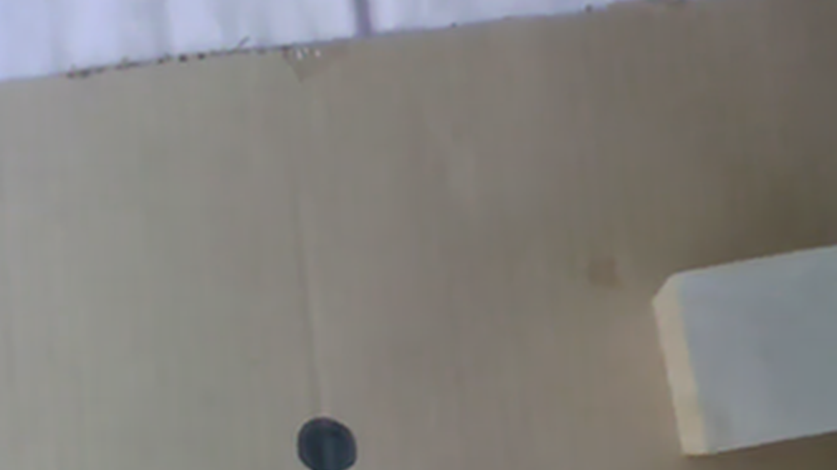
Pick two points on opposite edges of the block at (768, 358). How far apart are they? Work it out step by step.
Physical span ≈ 5.8 cm
Endpoints: (751, 262), (783, 438)
Apparent span = √((783 - 751)² + (438 - 262)²) = 179 px
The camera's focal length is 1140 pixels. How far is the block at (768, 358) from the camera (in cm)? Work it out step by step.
Distance = focal length × physical span / apparent span = 1140 × 5.8 / 179 = 36.9 cm
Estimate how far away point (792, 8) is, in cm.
44.5
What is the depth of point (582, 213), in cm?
43.6
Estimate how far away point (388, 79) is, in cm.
44.2
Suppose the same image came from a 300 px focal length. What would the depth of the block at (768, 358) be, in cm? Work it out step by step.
Distance = focal length × physical span / apparent span = 300 × 5.8 / 179 = 9.7 cm
